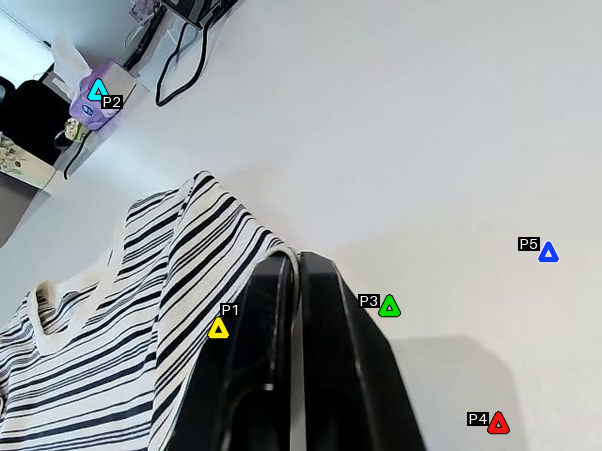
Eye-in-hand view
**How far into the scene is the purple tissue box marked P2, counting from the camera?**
Roughly 545 mm

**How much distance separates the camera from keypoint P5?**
Roughly 76 mm

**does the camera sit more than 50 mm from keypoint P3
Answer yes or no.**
Yes

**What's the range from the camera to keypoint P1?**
Roughly 67 mm

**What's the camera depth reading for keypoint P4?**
Roughly 68 mm

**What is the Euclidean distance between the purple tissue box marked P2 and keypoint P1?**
Roughly 678 mm

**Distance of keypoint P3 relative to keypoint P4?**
Roughly 39 mm

